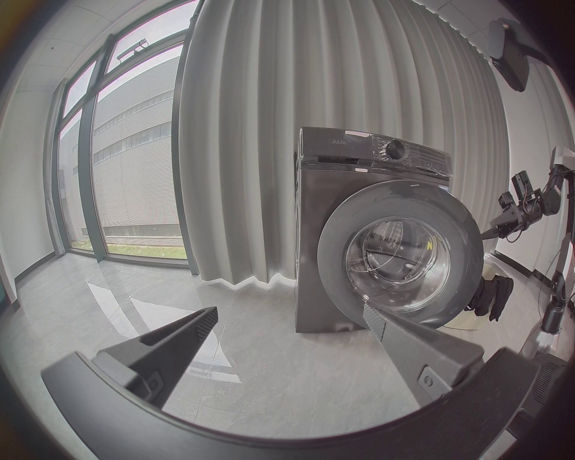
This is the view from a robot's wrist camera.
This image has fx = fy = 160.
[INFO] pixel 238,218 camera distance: 35.3 in
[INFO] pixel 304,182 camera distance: 17.4 in
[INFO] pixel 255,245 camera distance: 37.5 in
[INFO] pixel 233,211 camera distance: 34.0 in
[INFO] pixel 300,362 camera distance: 20.7 in
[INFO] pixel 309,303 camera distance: 23.0 in
